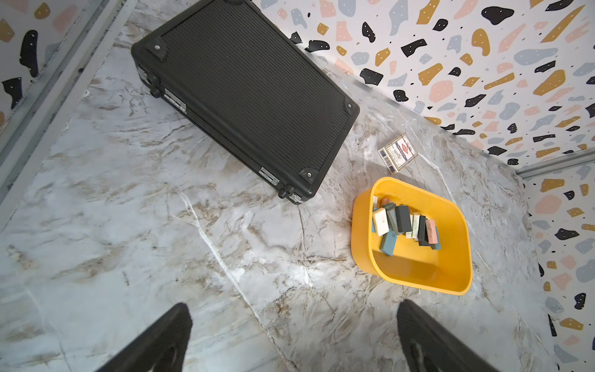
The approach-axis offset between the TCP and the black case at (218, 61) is 0.283 meters.
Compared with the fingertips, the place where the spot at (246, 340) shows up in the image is lower.
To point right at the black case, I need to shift 0.109 meters to the left and 0.111 meters up.
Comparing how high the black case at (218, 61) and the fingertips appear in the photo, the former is higher.
